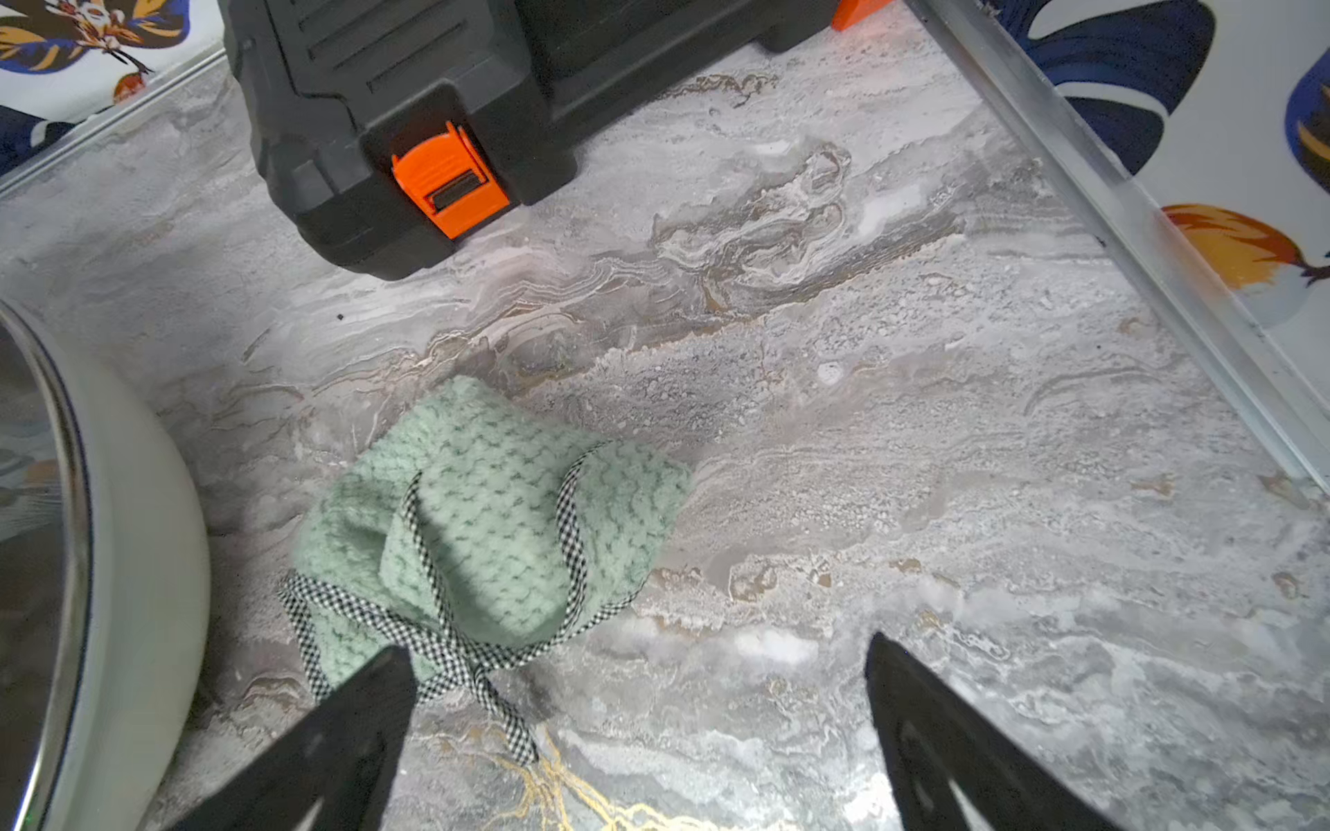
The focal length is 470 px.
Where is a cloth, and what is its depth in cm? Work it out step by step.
Location: (487, 534)
Edge pixels: (421, 700), (531, 418)
Size in the image = √((531 − 421)² + (700 − 418)²) = 303 px
Real size ≈ 13.1 cm
Depth = focal length × real size / size in the image = 470 × 13.1 / 303 = 20.3 cm
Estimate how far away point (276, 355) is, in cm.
26.8
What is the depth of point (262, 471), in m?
0.25
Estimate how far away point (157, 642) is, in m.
0.18
